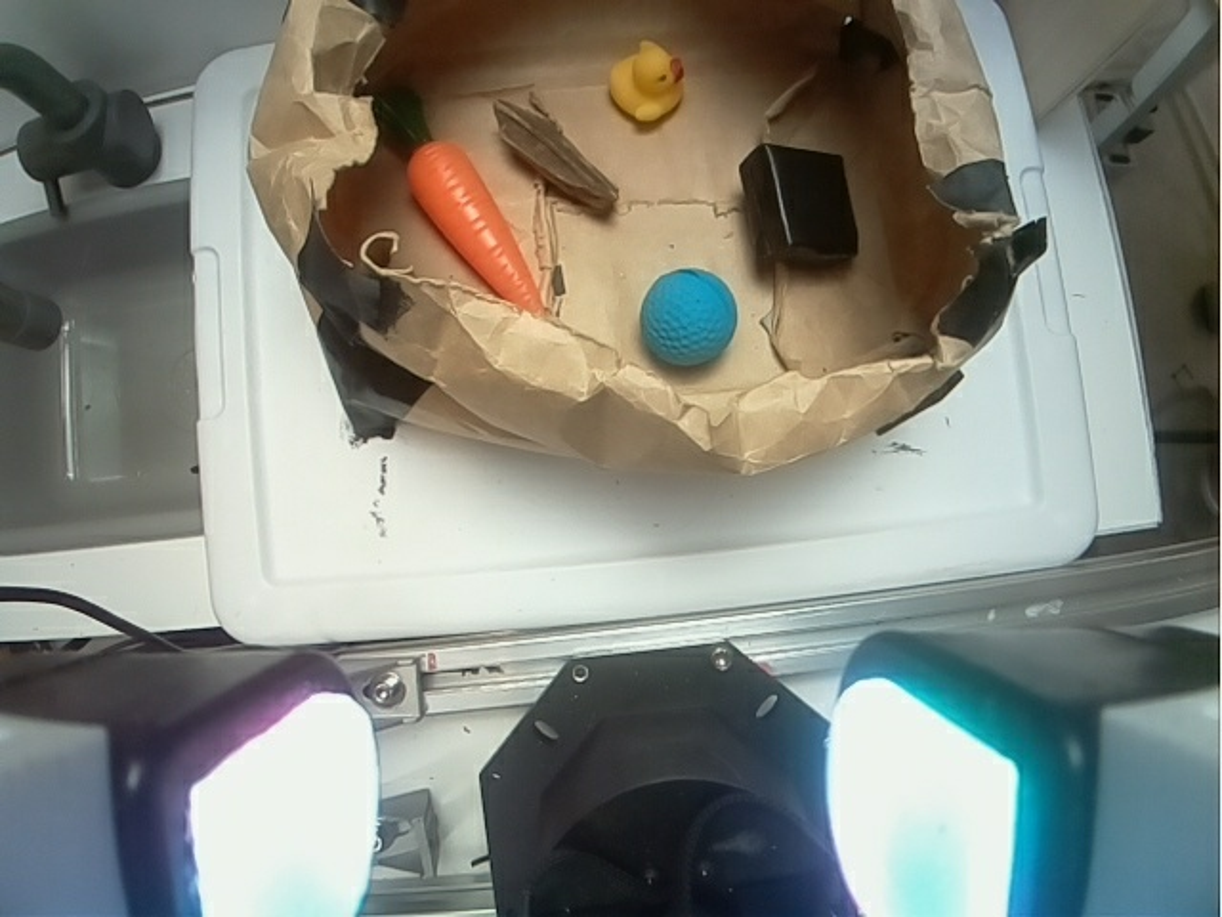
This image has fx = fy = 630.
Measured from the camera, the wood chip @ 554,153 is 27.8 cm away.
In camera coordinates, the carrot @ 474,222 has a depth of 27.1 cm.
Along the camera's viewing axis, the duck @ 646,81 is 27.8 cm out.
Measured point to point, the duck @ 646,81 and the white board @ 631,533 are 20.4 cm apart.
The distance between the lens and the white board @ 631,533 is 28.2 cm.
